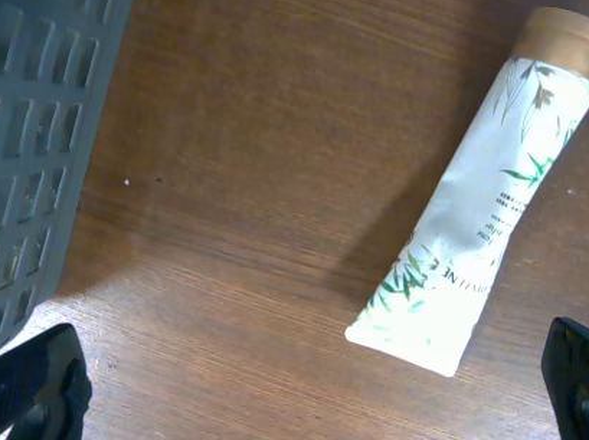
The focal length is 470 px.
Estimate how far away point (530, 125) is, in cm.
24.0
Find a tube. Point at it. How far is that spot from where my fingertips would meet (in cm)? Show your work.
Where the fingertips would meet: at (311, 347), depth: about 9.5 cm
Tube: at (416, 322), depth: about 26.4 cm
Forward = object depth - fingertip depth = 26.4 - 9.5 = 16.9 cm
Right of the fingertips: about 5.8 cm
Down from the fingertips: about 4.6 cm
Straight-line distance = sqrt(forward^2 + right^2 + down^2) = sqrt(16.9^2 + 5.8^2 + 4.6^2) = 18.5 cm
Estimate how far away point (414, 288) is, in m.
0.265
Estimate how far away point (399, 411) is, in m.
0.300
